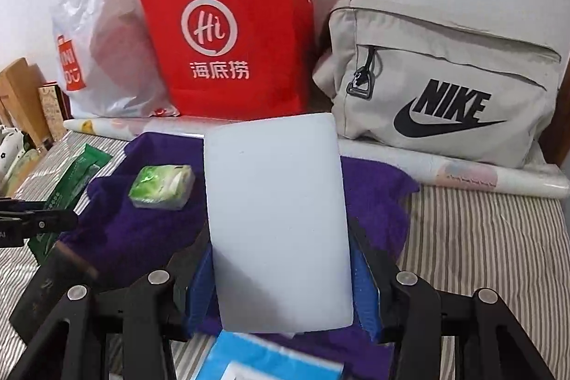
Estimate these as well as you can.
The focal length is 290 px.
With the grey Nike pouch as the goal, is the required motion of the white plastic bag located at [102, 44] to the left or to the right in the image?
Right
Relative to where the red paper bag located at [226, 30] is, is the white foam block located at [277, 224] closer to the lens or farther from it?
Closer
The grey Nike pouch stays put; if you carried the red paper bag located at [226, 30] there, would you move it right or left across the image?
Right
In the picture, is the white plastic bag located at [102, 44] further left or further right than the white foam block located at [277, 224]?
Left
